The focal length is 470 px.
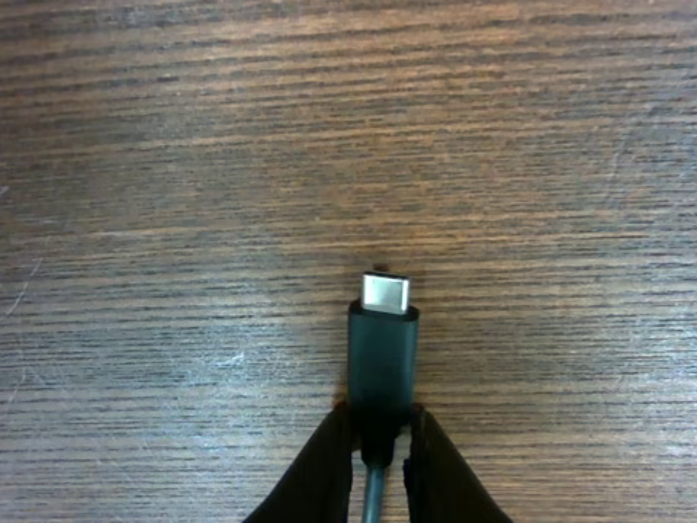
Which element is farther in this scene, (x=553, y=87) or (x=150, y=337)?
(x=150, y=337)

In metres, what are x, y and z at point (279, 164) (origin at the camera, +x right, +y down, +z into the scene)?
(-0.011, -0.016, 0.078)

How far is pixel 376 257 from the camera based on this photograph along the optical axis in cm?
8.2

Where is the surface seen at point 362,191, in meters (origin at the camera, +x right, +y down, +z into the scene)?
(0.002, -0.012, 0.078)

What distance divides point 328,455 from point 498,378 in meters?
0.036

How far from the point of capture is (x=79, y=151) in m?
0.081

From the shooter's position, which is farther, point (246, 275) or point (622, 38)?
point (246, 275)

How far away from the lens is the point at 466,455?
9.6 centimetres

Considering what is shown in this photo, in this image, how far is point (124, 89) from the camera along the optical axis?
7.6 centimetres

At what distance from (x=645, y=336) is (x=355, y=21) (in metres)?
0.073

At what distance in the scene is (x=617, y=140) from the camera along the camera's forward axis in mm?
70

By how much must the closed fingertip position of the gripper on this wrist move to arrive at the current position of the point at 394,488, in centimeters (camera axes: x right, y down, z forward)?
(0.3, 1.4, 0.6)

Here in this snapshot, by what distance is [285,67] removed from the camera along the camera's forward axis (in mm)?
72

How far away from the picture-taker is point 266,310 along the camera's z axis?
88 millimetres

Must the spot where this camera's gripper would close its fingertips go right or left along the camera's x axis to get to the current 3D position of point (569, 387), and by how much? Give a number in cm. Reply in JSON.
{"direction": "right", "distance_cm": 3.6}

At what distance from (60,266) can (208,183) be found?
0.110 feet

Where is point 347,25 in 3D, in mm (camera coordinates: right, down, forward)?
(0, -35, 69)

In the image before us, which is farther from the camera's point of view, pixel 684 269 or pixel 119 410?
pixel 119 410

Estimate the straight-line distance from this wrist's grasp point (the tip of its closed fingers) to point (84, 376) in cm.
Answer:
6.1

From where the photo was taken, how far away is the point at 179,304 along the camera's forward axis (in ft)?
0.295

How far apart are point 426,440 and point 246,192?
51mm

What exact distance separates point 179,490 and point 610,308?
3.87 inches

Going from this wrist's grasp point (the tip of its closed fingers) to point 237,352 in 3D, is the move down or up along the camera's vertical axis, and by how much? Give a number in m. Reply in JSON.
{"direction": "up", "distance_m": 0.017}

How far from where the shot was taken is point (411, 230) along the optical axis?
8.0cm
